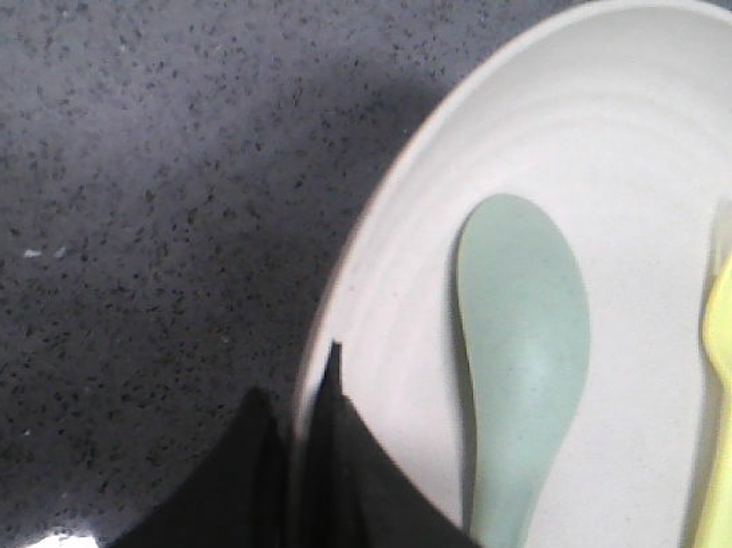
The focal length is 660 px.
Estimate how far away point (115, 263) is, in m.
0.216
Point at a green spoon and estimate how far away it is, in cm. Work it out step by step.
Pixel: (522, 294)
Opposite edges: (517, 197), (534, 506)
Span in the image = sqrt((534 - 517)^2 + (506 - 197)^2) = 309 px
Actual span ≈ 8.3 cm
Depth = focal length * actual span / span in the image = 660 * 8.3 / 309 = 17.7 cm
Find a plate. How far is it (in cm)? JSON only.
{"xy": [595, 117], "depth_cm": 17.9}
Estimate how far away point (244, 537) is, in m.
0.072
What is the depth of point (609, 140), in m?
0.184
